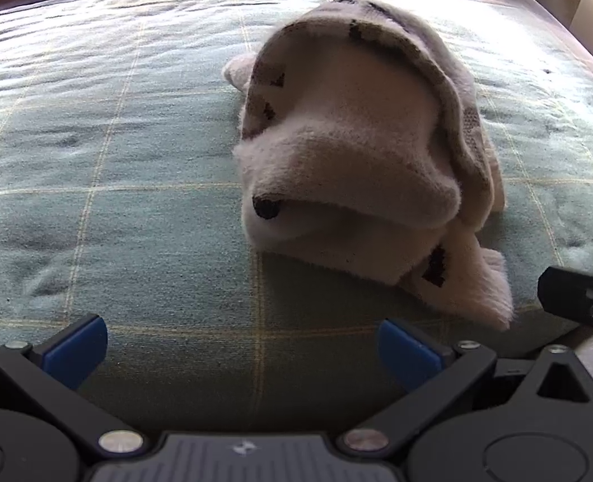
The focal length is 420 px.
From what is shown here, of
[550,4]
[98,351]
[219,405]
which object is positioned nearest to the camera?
[98,351]

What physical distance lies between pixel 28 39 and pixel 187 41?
0.299m

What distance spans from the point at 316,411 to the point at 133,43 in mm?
537

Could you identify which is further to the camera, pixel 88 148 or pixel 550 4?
pixel 550 4

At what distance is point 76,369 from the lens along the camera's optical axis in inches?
4.26

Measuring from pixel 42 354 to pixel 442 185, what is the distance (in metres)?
0.234

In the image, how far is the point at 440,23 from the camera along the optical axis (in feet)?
2.013

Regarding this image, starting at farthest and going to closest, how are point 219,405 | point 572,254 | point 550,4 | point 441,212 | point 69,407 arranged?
point 550,4, point 572,254, point 219,405, point 441,212, point 69,407

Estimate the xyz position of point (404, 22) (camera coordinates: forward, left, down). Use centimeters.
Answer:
(29.3, -9.1, -17.2)

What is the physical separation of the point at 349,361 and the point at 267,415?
7.3cm

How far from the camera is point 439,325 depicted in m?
0.321

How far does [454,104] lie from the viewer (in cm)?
27.1

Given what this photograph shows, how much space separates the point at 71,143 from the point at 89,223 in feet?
0.420

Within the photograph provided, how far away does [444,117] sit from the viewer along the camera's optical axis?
280mm

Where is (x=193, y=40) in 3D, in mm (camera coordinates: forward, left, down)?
(532, 142, -286)

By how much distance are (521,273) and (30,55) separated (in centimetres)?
72.0

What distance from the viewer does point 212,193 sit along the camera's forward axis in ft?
1.238

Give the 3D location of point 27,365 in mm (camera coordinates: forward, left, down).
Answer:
(75, 59, 29)

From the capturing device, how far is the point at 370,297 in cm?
33.0

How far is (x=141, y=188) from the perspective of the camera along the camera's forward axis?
1.234ft

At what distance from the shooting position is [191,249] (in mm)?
341

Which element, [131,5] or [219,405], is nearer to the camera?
[219,405]
